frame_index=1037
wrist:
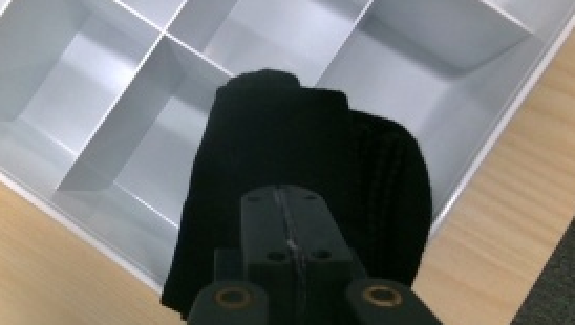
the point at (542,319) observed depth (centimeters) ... 100.1
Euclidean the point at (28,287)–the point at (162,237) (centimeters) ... 8.1
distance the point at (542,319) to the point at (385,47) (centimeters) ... 98.5
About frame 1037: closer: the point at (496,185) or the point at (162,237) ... point at (162,237)
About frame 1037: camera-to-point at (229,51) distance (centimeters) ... 23.6
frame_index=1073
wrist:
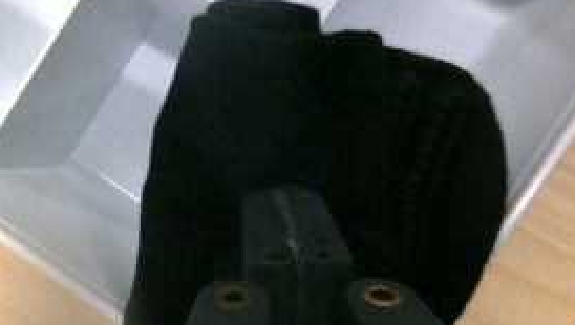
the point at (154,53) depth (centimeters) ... 17.8
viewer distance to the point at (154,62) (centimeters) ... 17.8
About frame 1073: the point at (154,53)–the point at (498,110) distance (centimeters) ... 12.4
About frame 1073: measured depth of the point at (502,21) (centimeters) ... 18.4
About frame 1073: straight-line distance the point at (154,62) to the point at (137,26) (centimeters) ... 1.6
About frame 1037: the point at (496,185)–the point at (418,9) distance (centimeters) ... 9.7
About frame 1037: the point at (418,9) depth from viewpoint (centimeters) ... 21.7
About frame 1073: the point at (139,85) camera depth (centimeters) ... 17.8
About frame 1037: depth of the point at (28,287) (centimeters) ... 21.7
